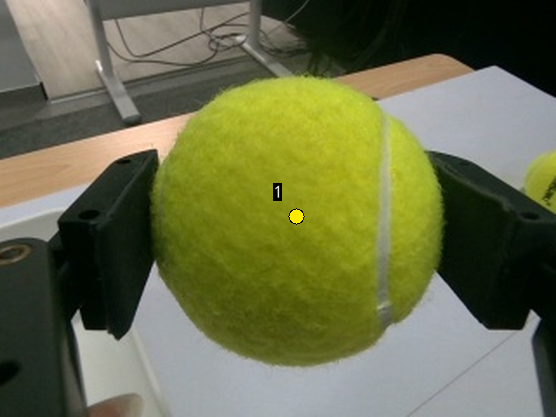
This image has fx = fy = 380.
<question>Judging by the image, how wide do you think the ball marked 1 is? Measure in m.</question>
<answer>Around 0.066 meters.</answer>
